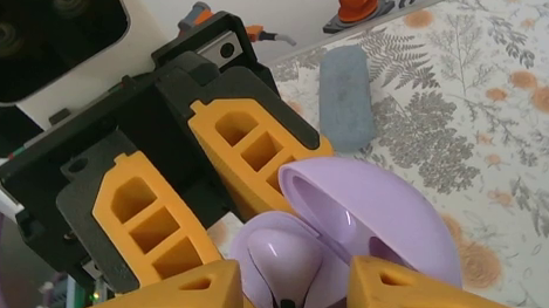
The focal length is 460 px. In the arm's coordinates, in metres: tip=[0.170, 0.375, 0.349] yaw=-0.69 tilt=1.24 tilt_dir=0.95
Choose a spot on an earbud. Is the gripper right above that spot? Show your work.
Earbud: pixel (282, 262)
Spot straight below the gripper: (295, 281)
Offset right in the picture ≈ -0.003 m
Offset up in the picture ≈ 0.004 m
Picture right, in the arm's axes = (cos(yaw), sin(yaw)) = (cos(-0.69), sin(-0.69)) = (0.771, -0.637)
Picture up, in the arm's axes = (-sin(yaw), cos(yaw)) = (0.637, 0.771)
Move = offset right * picture right + offset up * picture up = -0.003 * (0.771, -0.637) + 0.004 * (0.637, 0.771) = (0.000, 0.005) m
New position = tip + move = (0.170, 0.375) + (0.000, 0.005) = (0.170, 0.380) m
Distance to move = sqrt(0.000^2 + 0.005^2) = 0.005 m
Lined up (within 0.02 m)? 0.005 < 0.02, so yes
